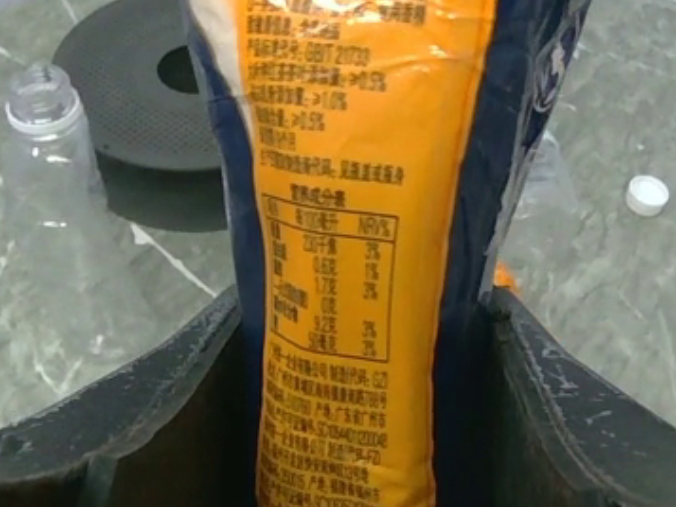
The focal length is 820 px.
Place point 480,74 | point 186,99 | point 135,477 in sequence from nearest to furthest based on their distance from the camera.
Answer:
point 135,477
point 480,74
point 186,99

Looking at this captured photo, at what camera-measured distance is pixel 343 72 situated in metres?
0.089

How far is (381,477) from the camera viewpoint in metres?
0.099

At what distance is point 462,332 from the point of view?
0.102m

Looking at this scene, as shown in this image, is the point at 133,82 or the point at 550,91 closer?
the point at 550,91

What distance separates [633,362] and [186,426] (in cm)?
49.9

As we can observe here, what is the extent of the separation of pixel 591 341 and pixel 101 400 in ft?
1.618

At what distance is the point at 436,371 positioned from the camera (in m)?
0.103

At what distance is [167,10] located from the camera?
0.630 metres

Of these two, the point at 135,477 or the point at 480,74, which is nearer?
the point at 135,477

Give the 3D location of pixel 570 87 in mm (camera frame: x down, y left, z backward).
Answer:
(-146, -206, -699)

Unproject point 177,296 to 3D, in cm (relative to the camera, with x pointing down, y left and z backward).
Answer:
(2.7, 10.4, -55.1)

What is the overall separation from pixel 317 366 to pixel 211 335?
1.9 cm

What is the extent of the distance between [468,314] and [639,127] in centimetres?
62.8

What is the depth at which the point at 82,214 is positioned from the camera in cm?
41.0

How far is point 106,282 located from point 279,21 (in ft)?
1.546

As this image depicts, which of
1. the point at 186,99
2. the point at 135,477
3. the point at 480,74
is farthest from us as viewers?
the point at 186,99

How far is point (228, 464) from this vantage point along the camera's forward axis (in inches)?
2.99

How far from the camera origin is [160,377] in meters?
0.099

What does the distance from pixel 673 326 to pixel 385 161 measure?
1.700 feet

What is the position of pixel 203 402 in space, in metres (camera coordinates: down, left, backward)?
(0.016, 0.015, -0.093)

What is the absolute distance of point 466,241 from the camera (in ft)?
0.318
